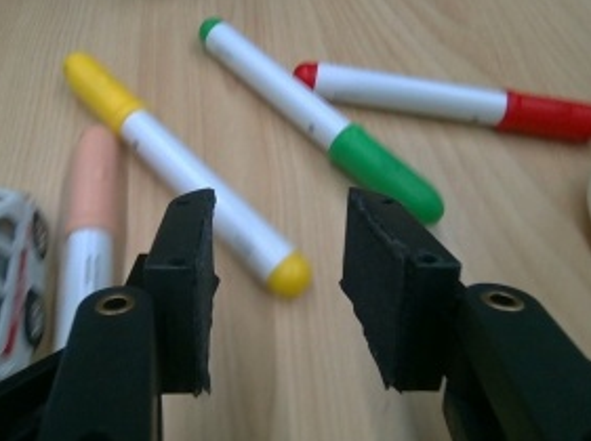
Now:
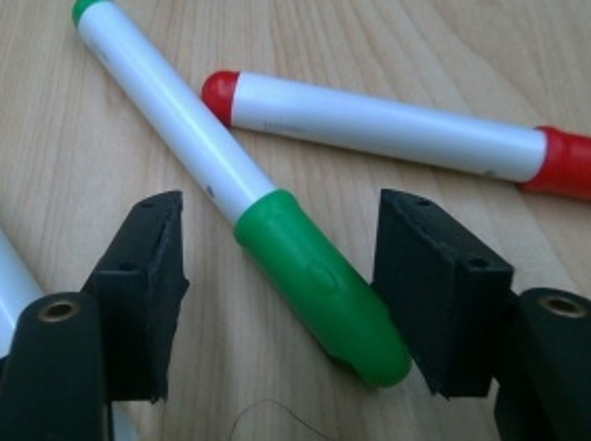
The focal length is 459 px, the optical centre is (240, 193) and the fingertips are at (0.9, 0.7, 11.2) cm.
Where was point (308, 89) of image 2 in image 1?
[361, 71]
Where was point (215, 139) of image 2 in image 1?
[311, 98]
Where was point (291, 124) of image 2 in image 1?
[351, 94]
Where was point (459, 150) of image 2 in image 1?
[456, 105]
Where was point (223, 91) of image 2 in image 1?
[308, 74]
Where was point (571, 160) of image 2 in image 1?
[522, 110]
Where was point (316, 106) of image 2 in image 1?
[368, 80]
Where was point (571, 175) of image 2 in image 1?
[523, 120]
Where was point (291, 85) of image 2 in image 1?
[350, 69]
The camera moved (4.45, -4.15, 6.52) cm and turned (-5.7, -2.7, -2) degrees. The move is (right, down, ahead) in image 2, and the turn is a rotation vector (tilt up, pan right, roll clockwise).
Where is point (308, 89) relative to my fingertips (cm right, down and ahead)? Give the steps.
Match in image 1: (361, 71)
Lens distortion: small
With the camera's turn undone = (361, 71) rotated by (5.7, 2.7, 2) degrees = (394, 23)
Shift in x = 394 - 308 = 86 px
Pixels from centre = 394 - 240 = 154 px
Depth = (focal length * move right - pixels from centre * move ahead) / shift = (459 * 4.45 - 154 * 6.52) / 86 = (2042.55 - 1004.08) / 86 = 1038.47 / 86 = 12.1 cm
Right of the camera = (x - centre x) * depth / focal length = (308 - 240) * 12.1 / 459 = 1.8 cm
Down from the camera = (y - centre y) * depth / focal length = (89 - 193) * 12.1 / 459 = -2.7 cm
From the fingertips = (right, down, depth) - fingertips = (1.8, -2.7, 12.1) - (0.9, 0.7, 11.2) = (0.9, -3.4, 0.9) cm
Between the fingers? no
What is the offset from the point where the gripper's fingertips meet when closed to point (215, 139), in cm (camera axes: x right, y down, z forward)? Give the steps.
Match in image 1: (311, 98)
Lens distortion: small
With the camera's turn undone = (311, 98) rotated by (5.7, 2.7, 2) degrees = (340, 51)
Shift in x = 340 - 215 = 125 px
Pixels from centre = 340 - 240 = 100 px
Depth = (focal length * move right - pixels from centre * move ahead) / shift = (459 * 4.45 - 100 * 6.52) / 125 = (2042.55 - 652) / 125 = 1390.55 / 125 = 11.1 cm
Right of the camera = (x - centre x) * depth / focal length = (215 - 240) * 11.1 / 459 = -0.6 cm
Down from the camera = (y - centre y) * depth / focal length = (139 - 193) * 11.1 / 459 = -1.3 cm
From the fingertips = (right, down, depth) - fingertips = (-0.6, -1.3, 11.1) - (0.9, 0.7, 11.2) = (-1.5, -2.0, -0.1) cm
Between the fingers? no
